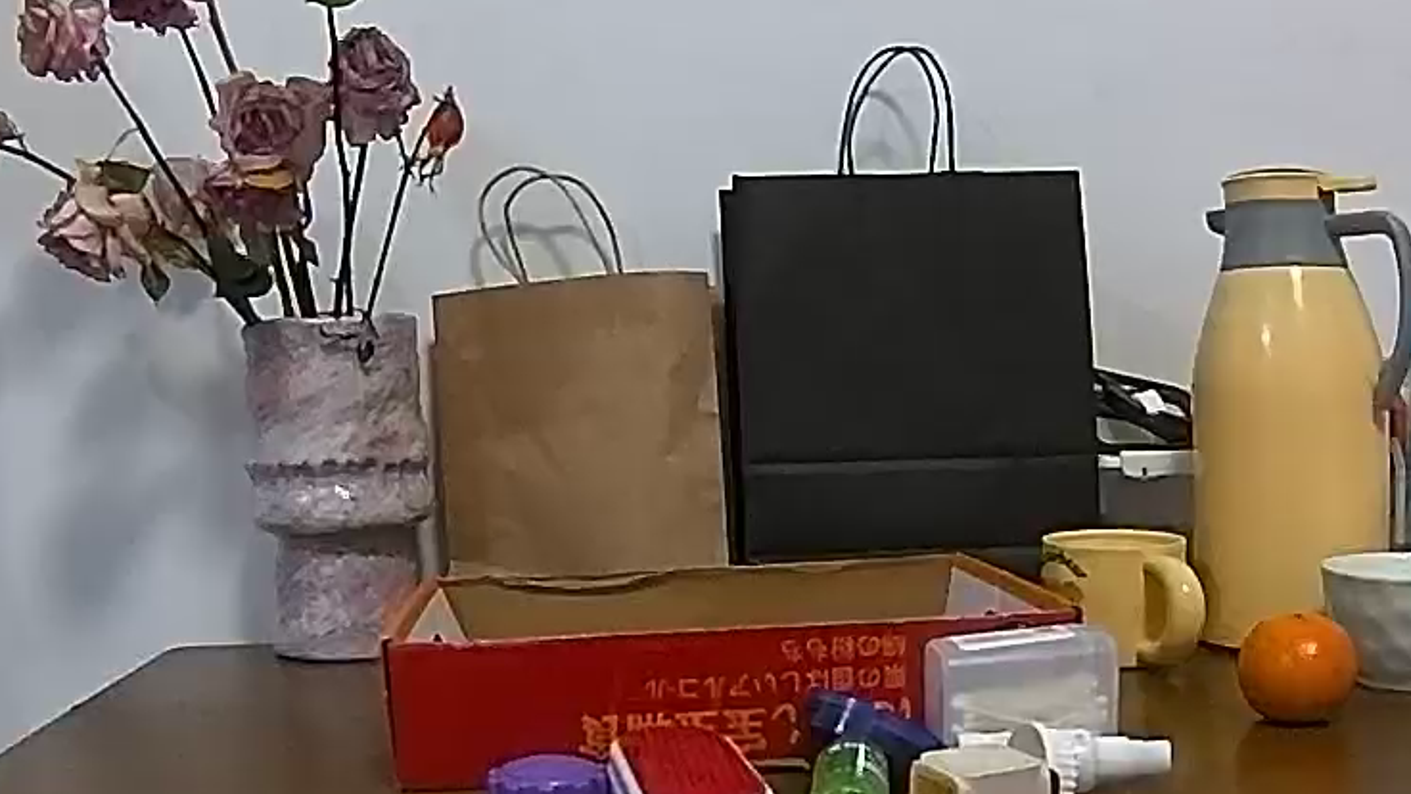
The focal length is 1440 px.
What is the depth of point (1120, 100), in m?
1.017
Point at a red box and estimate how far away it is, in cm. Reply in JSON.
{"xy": [497, 672], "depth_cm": 64.4}
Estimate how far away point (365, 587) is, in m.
0.994
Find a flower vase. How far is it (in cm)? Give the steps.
Position in the image: (338, 411)
Edge pixels: (254, 493), (432, 483)
Apparent span = sqrt((432 - 254)^2 + (493 - 483)^2) = 178 px
Physical span: about 12.4 cm
Distance from the camera = focal length * physical span / apparent span = 1440 * 12.4 / 178 = 100.3 cm
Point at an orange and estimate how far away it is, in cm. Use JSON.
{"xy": [1296, 662], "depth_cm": 64.1}
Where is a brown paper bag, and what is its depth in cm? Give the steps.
Position in the image: (583, 455)
Edge pixels: (434, 378), (716, 364)
Apparent span = sqrt((716 - 434)^2 + (378 - 364)^2) = 282 px
Physical span: about 20.6 cm
Distance from the camera = focal length * physical span / apparent span = 1440 * 20.6 / 282 = 105.2 cm
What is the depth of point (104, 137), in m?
1.077
